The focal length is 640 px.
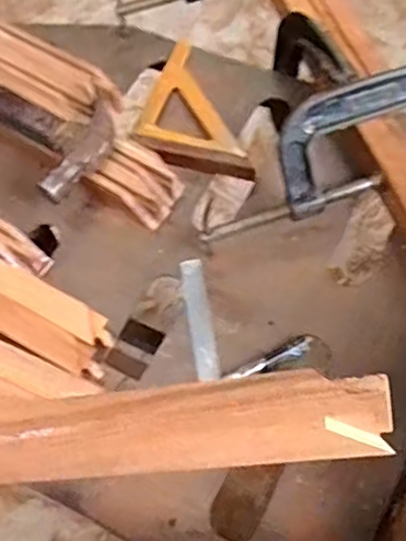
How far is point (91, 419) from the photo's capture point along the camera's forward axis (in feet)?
1.112

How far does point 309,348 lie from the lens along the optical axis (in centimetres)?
56.1

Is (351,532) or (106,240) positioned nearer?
(351,532)

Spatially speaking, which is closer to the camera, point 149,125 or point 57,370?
point 57,370

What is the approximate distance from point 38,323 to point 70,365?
0.170 ft

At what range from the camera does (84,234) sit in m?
0.646

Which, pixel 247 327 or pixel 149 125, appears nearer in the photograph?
pixel 247 327

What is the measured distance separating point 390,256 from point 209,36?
61.19 inches

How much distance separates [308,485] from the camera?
0.509m

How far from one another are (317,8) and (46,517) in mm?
1092

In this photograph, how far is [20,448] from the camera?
13.68 inches

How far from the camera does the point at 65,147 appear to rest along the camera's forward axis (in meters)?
0.630

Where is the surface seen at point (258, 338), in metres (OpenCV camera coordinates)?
(0.051, 0.062, 0.574)

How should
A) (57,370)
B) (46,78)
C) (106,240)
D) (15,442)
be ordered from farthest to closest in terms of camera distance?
(46,78) → (106,240) → (57,370) → (15,442)

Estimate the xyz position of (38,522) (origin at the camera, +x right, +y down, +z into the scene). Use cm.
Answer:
(-33.7, 51.9, 130.3)

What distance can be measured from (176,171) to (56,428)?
37.4cm

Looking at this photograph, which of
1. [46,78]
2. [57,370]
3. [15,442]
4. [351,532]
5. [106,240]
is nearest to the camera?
[15,442]

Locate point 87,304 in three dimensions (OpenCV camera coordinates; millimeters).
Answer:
(-103, 31, 572)

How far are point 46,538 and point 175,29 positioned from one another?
1417 millimetres

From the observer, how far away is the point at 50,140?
2.098ft

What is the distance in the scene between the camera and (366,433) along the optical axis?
293 millimetres

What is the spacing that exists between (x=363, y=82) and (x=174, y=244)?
9.15 inches

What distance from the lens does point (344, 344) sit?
0.575 metres
